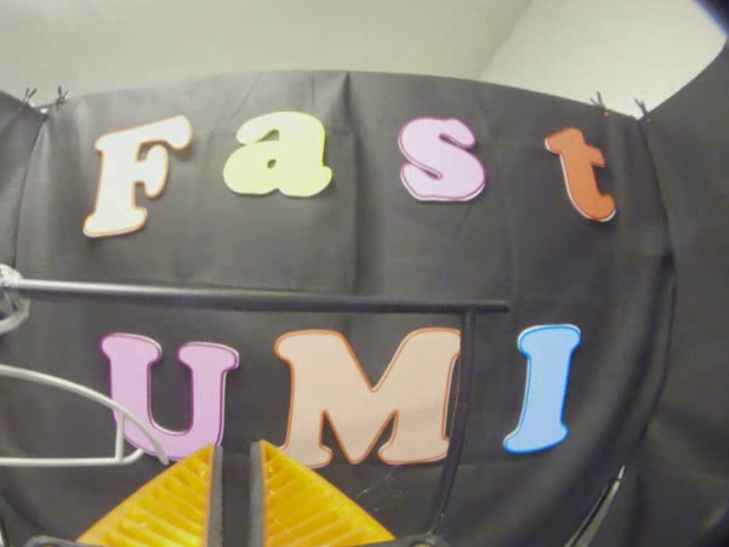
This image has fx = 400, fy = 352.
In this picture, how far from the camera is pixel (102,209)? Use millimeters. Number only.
718
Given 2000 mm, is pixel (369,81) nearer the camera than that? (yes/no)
Yes
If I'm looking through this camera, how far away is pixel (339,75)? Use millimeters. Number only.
880
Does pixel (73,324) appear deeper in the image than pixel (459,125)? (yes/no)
No
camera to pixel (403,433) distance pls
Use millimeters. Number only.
658
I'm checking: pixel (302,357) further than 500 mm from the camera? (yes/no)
Yes
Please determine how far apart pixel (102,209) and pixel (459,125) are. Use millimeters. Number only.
861
